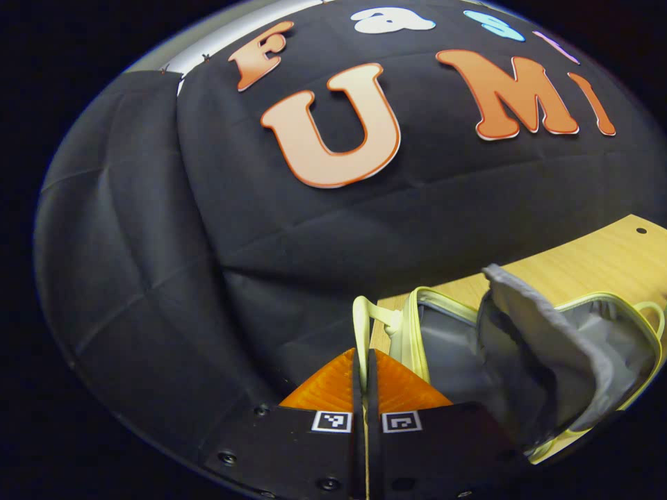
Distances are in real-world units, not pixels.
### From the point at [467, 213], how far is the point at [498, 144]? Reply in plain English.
A straight line from the point at [467, 213] to the point at [498, 144] would be 8.9 inches long.

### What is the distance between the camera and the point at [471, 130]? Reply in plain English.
The point at [471, 130] is at a depth of 15.1 inches.

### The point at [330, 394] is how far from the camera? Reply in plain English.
The depth of the point at [330, 394] is 3.1 inches.

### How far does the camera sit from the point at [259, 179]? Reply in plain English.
Seen from the camera, the point at [259, 179] lies at a depth of 22.4 inches.

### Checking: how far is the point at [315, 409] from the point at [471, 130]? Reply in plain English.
The point at [315, 409] and the point at [471, 130] are 23.8 inches apart.

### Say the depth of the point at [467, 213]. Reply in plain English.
The camera sees the point at [467, 213] at a depth of 18.5 inches.

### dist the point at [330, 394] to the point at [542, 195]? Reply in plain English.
The distance from the point at [330, 394] to the point at [542, 195] is 25.6 inches.

